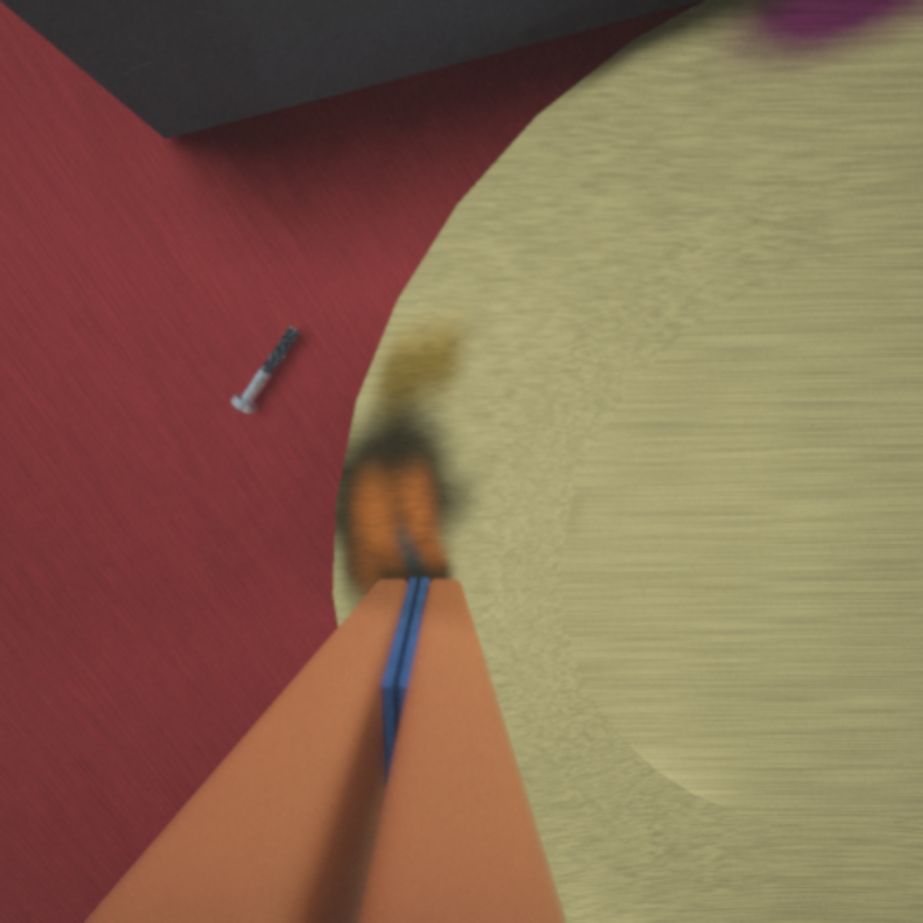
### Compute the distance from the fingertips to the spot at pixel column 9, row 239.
Roughly 126 mm.

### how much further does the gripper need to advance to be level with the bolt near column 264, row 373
Roughly 14 mm.

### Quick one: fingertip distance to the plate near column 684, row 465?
Roughly 69 mm.

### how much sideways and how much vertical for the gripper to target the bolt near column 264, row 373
Left by 36 mm, up by 51 mm.

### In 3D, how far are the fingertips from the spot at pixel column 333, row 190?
Roughly 95 mm.

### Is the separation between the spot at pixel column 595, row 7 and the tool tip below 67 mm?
No.

